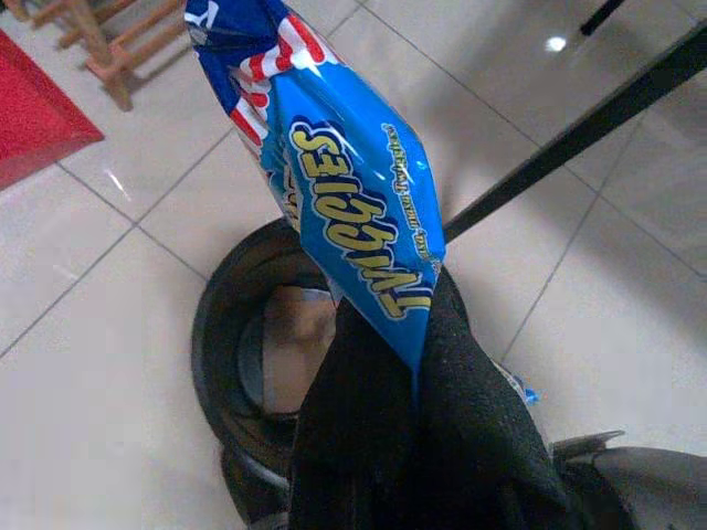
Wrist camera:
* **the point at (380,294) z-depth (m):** 0.068
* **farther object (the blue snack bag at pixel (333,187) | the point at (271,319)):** point at (271,319)
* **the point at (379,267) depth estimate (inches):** 2.7
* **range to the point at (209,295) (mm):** 410
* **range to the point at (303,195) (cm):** 7.3
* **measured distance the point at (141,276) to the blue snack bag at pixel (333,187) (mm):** 613
